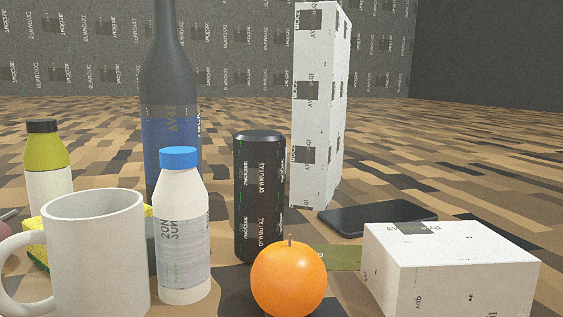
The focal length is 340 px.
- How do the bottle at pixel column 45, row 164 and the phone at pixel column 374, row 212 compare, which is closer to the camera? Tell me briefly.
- The bottle is in front.
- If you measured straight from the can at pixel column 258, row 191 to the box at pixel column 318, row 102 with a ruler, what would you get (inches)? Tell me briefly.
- About 7.3 inches.
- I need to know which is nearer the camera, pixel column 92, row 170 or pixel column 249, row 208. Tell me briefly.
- That would be pixel column 249, row 208.
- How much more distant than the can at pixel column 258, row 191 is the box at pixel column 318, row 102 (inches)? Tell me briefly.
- The gap is 5.2 inches.
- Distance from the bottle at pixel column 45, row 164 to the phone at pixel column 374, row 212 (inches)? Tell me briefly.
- About 16.2 inches, straight-line.
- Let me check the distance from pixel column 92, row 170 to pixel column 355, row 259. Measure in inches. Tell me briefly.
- It's about 21.9 inches.
